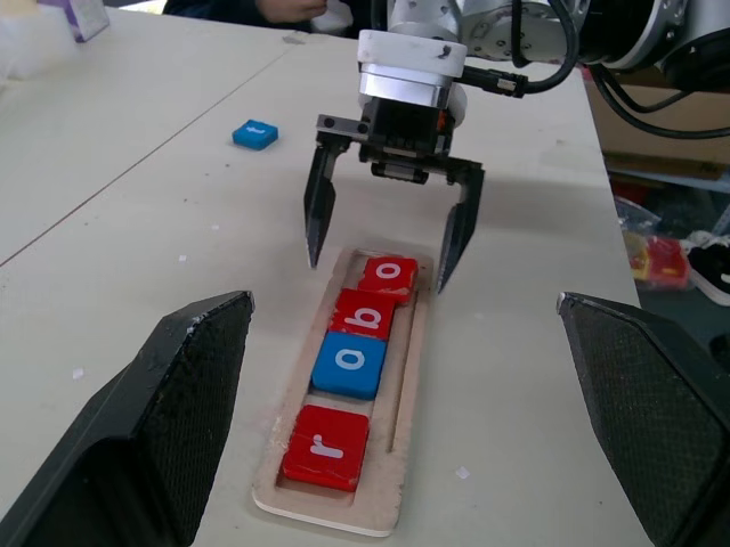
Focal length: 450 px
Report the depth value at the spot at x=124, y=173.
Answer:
~333 millimeters.
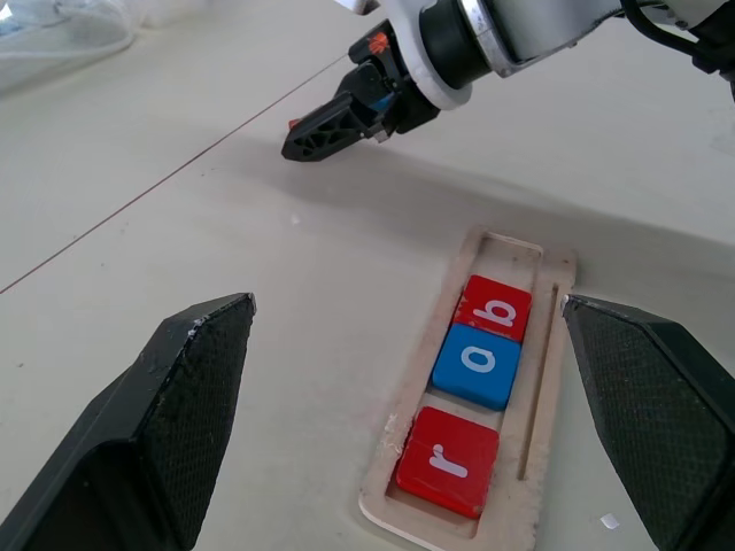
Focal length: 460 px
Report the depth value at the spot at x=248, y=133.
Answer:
~314 millimeters.
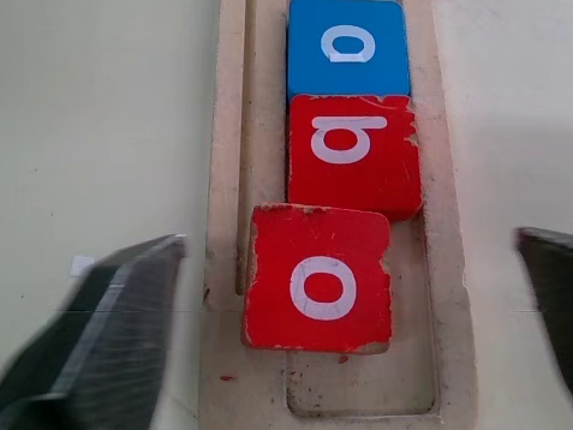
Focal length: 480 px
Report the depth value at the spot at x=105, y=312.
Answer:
~66 millimeters.
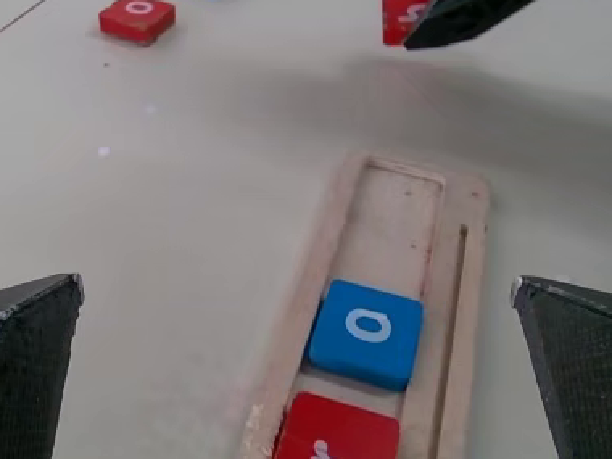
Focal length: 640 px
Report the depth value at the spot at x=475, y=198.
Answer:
~249 millimeters.
